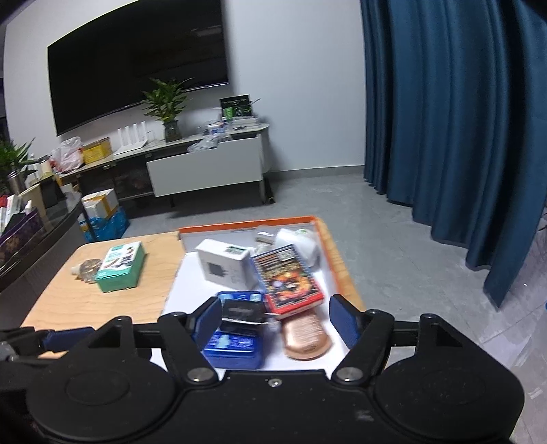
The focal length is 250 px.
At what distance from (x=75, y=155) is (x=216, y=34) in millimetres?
1187

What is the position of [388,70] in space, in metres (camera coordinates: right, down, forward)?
(0.636, -0.946, 1.089)

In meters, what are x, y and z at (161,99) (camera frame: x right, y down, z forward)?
(-0.638, -0.795, 1.192)

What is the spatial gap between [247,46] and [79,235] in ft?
4.67

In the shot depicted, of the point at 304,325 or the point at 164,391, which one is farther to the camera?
the point at 304,325

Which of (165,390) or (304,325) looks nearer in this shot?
(165,390)

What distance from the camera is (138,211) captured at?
1590mm

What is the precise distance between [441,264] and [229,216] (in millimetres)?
1075

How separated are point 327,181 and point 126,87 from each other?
5.048 feet

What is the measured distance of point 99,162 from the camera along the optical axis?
1.30 metres

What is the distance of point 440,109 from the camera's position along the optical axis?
0.84m

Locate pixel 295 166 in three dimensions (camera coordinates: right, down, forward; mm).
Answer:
(148, -514, 1749)

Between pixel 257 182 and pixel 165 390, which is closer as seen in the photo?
pixel 165 390

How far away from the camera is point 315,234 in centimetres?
36.7

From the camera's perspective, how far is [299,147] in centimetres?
167.7

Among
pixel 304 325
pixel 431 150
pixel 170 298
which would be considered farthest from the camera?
pixel 431 150

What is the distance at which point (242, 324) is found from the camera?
0.23 metres

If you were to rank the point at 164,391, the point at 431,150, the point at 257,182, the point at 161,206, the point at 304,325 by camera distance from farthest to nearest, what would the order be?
1. the point at 257,182
2. the point at 161,206
3. the point at 431,150
4. the point at 304,325
5. the point at 164,391

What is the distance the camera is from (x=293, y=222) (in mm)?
404

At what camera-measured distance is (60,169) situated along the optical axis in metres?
1.19

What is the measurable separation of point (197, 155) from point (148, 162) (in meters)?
0.27

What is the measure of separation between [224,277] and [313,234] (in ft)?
0.46

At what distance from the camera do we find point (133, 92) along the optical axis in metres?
1.28
